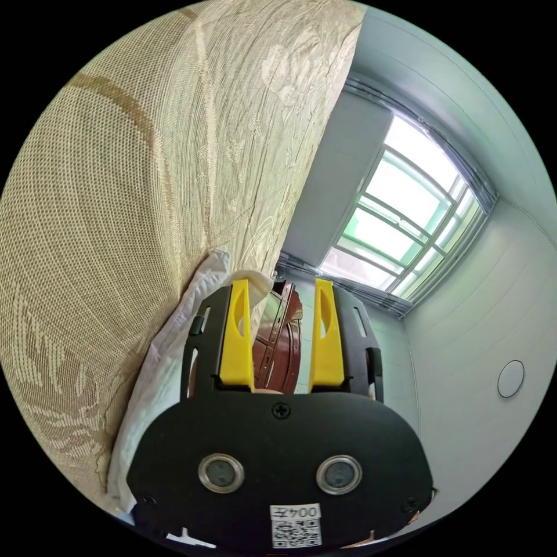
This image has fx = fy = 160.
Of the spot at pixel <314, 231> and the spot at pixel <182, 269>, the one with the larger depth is the spot at pixel <314, 231>.
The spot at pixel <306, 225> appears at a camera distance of 411.0cm.
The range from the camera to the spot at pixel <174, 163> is 15.5cm.
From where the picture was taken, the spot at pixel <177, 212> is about 21.0cm away.
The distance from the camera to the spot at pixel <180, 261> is 27.2cm.
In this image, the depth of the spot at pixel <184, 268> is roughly 29.4cm.
